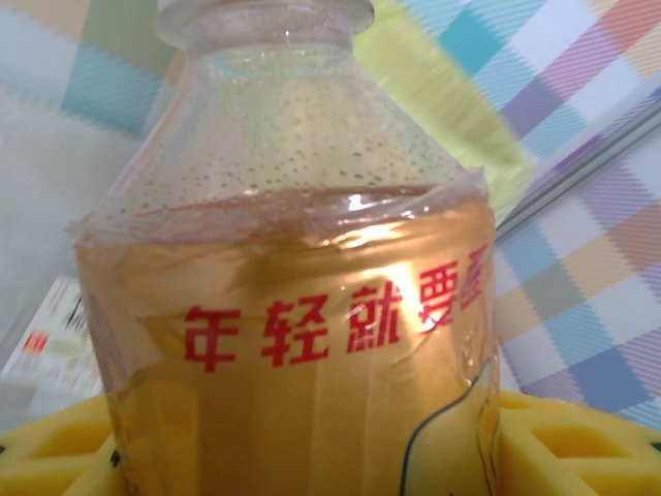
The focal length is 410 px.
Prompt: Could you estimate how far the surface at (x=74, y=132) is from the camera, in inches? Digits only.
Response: 17.8

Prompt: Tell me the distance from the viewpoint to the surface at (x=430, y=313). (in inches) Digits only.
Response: 2.2

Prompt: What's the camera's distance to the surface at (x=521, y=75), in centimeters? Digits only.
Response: 57.1

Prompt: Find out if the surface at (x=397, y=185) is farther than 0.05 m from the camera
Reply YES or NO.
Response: YES

